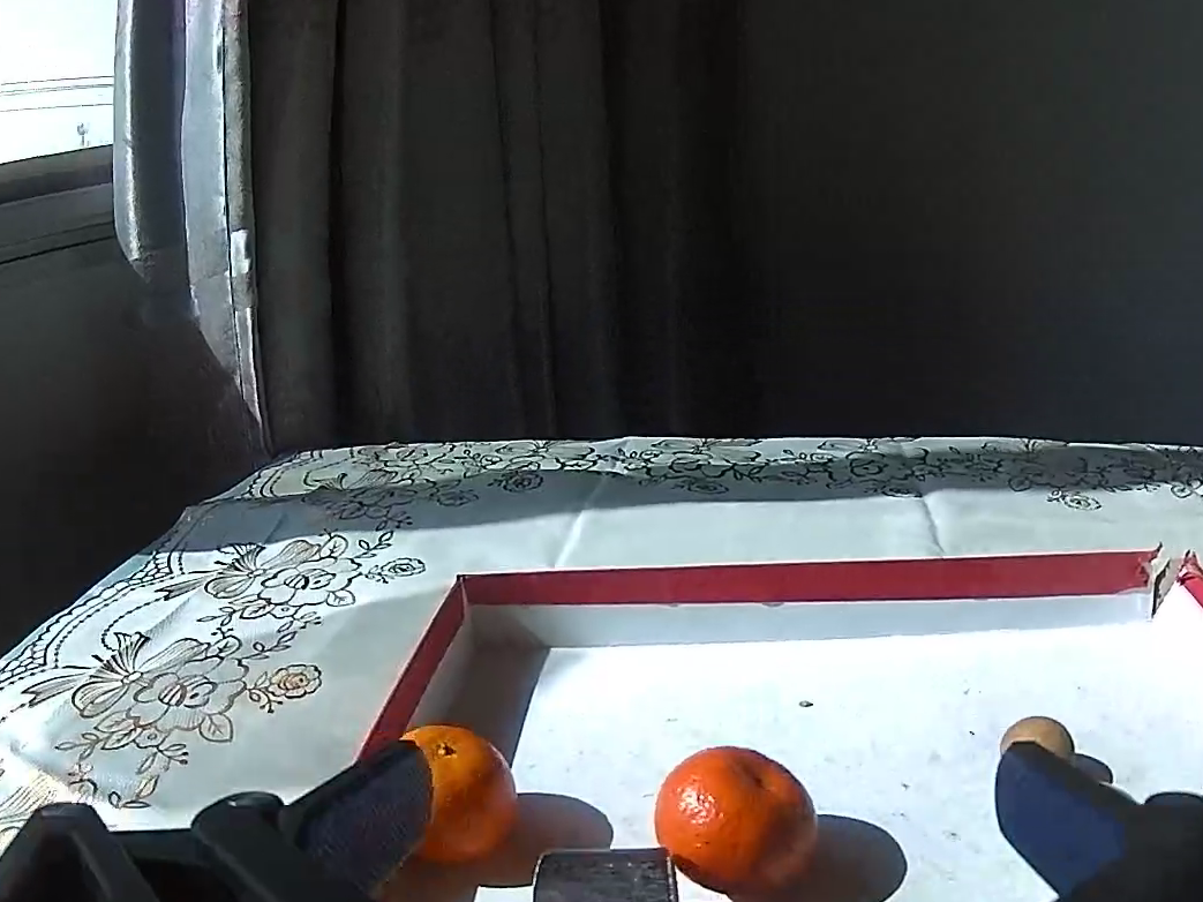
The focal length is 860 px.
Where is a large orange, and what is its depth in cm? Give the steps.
Position in the image: (736, 820)
Endpoints: (664, 782), (809, 862)
Apparent span = √((809 - 664)² + (862 - 782)²) = 166 px
True span ≈ 4.6 cm
Distance = focal length × true span / apparent span = 860 × 4.6 / 166 = 23.8 cm
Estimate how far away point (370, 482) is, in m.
0.56
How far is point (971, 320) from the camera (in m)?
1.21
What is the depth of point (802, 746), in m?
0.29
